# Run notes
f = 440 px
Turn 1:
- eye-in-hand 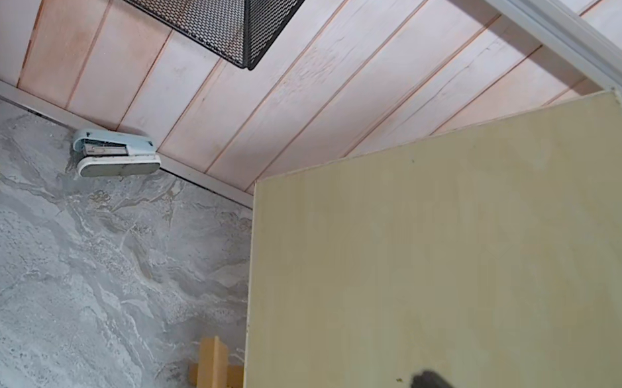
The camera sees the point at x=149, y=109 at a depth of 524 mm.
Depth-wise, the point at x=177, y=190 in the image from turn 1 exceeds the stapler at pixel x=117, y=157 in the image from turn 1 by 73 mm.
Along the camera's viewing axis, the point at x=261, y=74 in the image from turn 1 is 508 mm out.
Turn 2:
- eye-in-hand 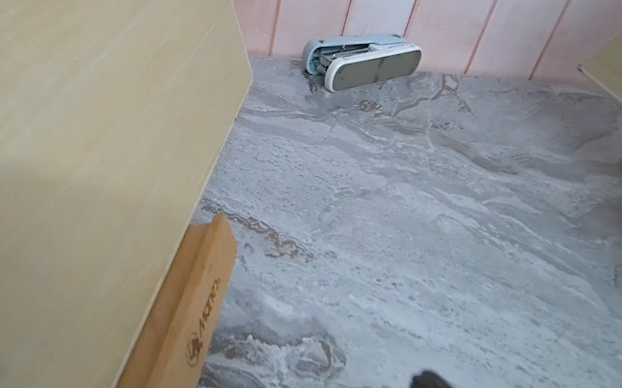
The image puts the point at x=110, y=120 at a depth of 137 mm.
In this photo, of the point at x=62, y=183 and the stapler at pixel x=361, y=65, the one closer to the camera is the point at x=62, y=183.
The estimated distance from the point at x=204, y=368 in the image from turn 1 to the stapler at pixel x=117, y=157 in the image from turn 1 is 229 mm.
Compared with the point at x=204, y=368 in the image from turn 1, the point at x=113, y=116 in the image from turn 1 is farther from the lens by 112 mm.
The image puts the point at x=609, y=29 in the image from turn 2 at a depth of 516 mm.
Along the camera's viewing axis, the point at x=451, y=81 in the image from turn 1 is 547 mm out.
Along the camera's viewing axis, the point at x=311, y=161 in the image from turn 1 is 621 mm out.
